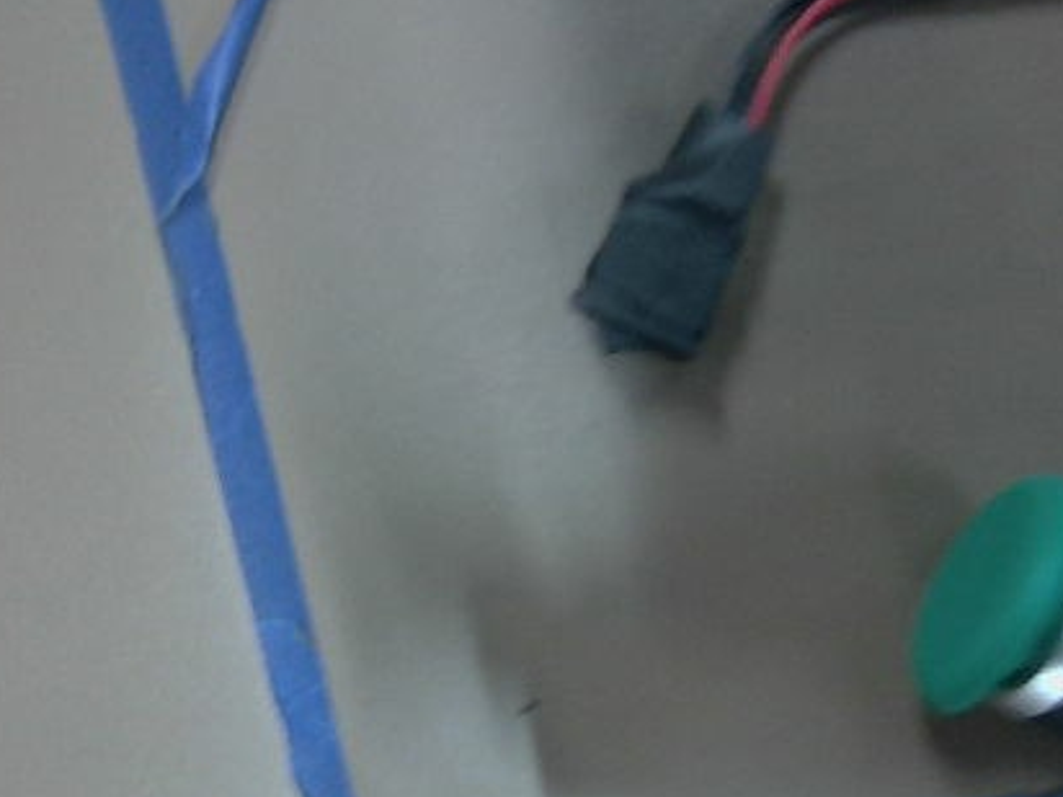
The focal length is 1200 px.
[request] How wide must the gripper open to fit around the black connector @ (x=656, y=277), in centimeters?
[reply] That'd be about 1.9cm.
